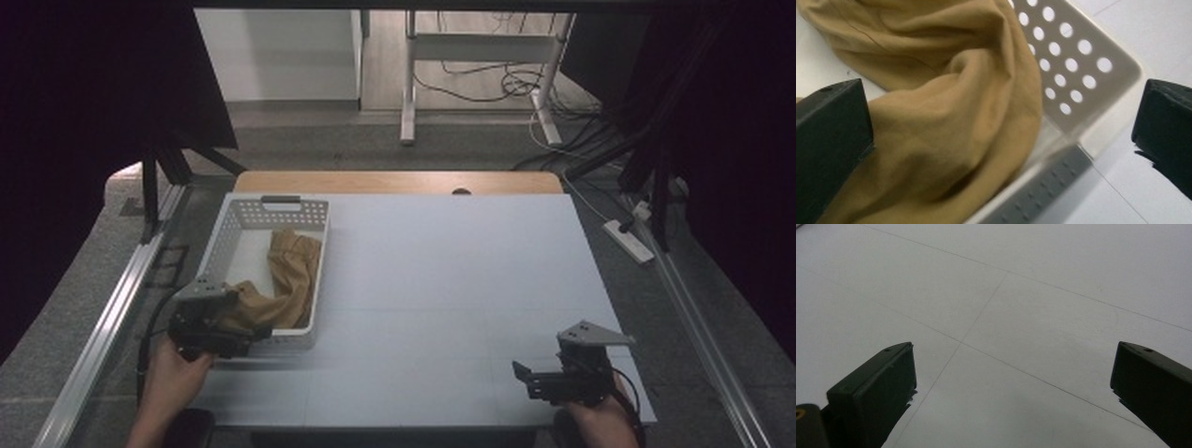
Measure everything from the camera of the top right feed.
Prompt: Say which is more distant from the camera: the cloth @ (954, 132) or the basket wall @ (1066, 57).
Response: The basket wall

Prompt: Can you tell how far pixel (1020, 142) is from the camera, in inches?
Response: 5.9 in

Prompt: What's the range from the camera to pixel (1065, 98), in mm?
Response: 185 mm

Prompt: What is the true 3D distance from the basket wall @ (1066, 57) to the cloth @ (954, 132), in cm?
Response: 8.8 cm

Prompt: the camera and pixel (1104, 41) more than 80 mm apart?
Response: Yes

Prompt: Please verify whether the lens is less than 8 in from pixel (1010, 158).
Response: Yes

